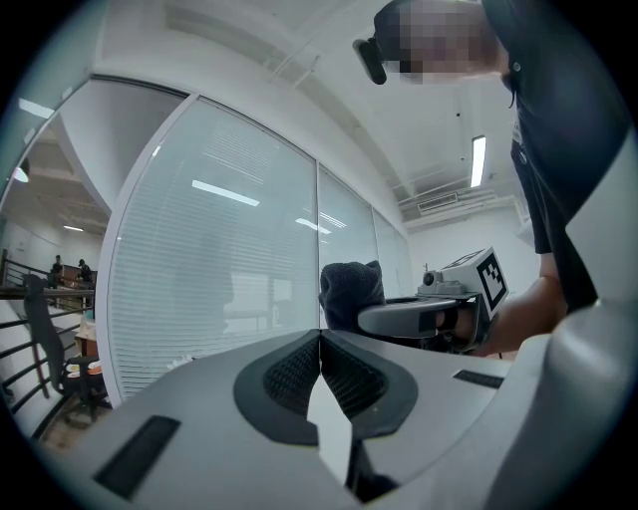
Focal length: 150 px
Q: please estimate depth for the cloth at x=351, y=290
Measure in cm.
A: 13.2
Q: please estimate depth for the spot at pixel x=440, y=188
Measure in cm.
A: 246.4
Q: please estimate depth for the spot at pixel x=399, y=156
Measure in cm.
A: 203.8
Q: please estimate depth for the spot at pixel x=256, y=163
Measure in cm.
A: 79.4
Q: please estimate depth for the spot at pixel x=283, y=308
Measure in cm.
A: 78.8
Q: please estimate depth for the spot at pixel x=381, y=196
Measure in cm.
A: 224.0
